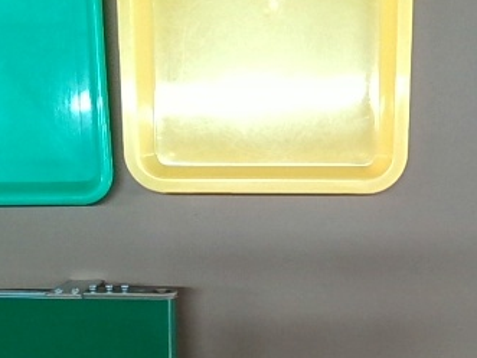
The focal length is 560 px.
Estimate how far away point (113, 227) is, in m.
0.554
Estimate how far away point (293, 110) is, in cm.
54.0
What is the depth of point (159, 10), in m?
0.520
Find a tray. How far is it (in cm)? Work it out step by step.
Location: (267, 19)
Opposite edges: (120, 51), (409, 51)
Size in the image = 409 − 120 = 289 px
Actual size ≈ 26.5 cm
Distance from the camera = focal length × actual size ÷ size in the image = 560 × 26.5 ÷ 289 = 51.3 cm
